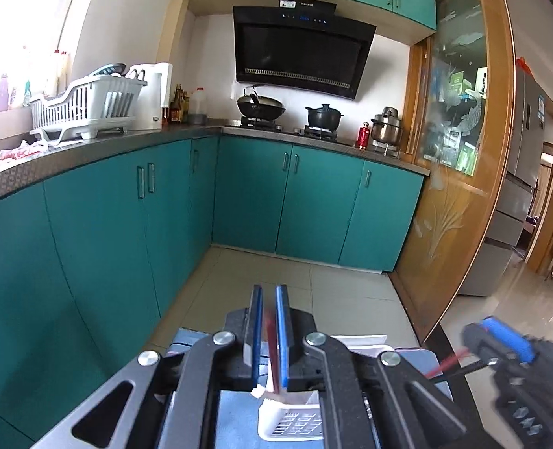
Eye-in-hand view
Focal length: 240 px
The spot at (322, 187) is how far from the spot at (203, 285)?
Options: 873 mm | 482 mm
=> 873 mm
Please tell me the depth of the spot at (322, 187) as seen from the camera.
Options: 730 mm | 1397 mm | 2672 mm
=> 1397 mm
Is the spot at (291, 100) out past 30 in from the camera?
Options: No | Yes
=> Yes
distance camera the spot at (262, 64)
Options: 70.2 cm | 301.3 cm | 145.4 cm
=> 145.4 cm
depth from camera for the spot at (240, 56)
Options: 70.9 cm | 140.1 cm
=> 140.1 cm
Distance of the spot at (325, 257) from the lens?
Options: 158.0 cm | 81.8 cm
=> 158.0 cm
